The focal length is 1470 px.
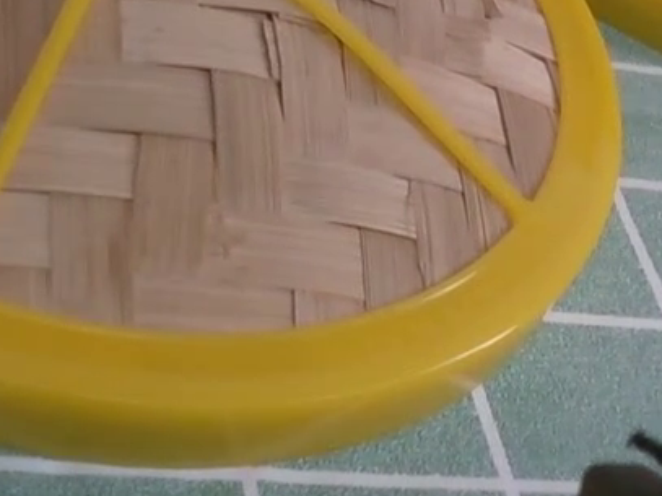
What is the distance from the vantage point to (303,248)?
0.836ft

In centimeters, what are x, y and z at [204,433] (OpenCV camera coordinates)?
(-2.0, 3.0, 23.6)

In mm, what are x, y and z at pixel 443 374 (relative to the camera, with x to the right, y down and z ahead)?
(19, 22, 256)

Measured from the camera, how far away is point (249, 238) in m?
0.251

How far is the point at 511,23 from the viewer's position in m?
0.322

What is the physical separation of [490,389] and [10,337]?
0.095 m

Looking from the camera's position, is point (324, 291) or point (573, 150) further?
point (573, 150)

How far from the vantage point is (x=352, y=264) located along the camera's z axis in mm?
258

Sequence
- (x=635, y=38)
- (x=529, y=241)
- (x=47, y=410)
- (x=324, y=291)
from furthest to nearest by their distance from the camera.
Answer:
1. (x=635, y=38)
2. (x=529, y=241)
3. (x=324, y=291)
4. (x=47, y=410)

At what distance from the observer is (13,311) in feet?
0.749

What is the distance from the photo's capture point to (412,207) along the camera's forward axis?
0.271 metres

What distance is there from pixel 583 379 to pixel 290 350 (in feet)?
0.230

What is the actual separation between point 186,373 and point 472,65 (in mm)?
103

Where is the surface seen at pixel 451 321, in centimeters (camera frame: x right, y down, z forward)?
(2.0, 1.3, 26.1)

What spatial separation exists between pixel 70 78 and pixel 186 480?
72mm

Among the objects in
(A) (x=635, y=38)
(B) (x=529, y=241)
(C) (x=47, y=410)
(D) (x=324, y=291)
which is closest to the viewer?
(C) (x=47, y=410)

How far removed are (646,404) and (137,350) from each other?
0.106 m

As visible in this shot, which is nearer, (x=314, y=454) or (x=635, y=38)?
(x=314, y=454)

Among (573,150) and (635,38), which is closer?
(573,150)

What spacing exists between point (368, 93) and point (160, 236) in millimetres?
57

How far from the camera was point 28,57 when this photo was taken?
25.3cm

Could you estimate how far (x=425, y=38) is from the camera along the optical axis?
0.977 ft

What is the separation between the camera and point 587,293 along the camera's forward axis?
0.306m
